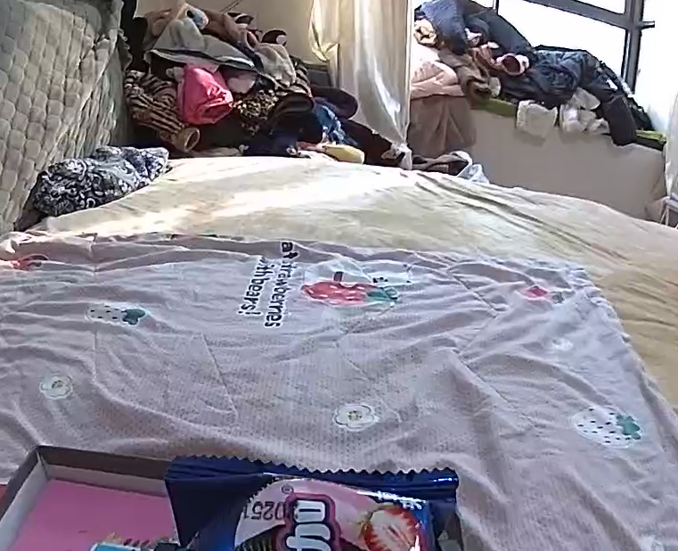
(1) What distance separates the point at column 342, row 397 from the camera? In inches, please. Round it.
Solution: 18 inches
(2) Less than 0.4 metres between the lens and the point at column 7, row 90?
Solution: No
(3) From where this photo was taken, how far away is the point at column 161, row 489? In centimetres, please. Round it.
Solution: 35 centimetres
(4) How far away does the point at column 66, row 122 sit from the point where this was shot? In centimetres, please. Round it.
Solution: 121 centimetres
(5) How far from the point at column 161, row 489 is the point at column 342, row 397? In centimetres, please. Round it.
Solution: 18 centimetres
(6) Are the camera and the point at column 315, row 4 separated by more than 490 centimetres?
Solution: No
